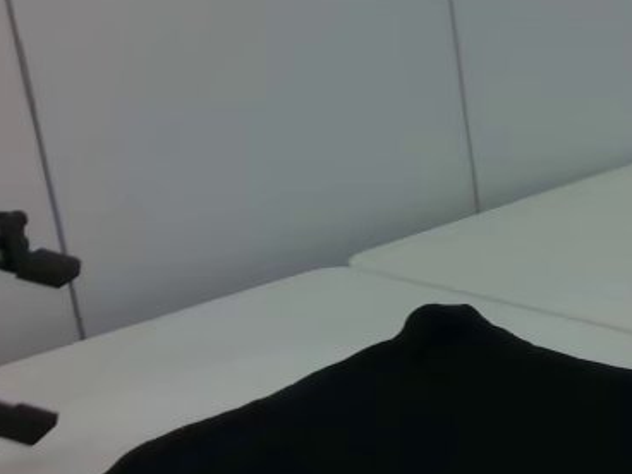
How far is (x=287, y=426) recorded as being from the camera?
0.559 meters

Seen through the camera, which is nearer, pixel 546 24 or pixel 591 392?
pixel 591 392

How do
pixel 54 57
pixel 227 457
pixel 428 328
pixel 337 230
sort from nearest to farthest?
pixel 227 457, pixel 428 328, pixel 54 57, pixel 337 230

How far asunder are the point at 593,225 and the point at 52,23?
0.474 meters

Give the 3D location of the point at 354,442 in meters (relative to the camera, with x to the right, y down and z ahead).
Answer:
(0.020, 0.103, 0.528)

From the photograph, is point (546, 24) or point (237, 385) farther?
point (546, 24)

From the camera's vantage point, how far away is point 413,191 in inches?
39.27

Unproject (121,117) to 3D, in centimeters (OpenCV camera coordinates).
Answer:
(-15.7, -9.7, 85.8)

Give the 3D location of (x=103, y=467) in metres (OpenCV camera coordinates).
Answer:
(-0.111, 0.122, 0.574)

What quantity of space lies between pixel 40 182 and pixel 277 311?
0.212m

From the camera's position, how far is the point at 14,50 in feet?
2.675

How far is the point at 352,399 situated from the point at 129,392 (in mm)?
174

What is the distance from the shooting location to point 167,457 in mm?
548

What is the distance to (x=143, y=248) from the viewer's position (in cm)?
88.4

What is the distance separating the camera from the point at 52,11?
2.696 feet

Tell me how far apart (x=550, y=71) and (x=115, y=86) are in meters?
0.448

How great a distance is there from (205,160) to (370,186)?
0.165 meters

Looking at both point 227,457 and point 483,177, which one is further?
point 483,177

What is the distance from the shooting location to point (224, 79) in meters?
0.891

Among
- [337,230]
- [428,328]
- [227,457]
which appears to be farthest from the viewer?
[337,230]

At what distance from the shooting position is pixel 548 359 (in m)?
0.594

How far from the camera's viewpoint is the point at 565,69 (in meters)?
1.056

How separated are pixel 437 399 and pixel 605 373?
93 millimetres
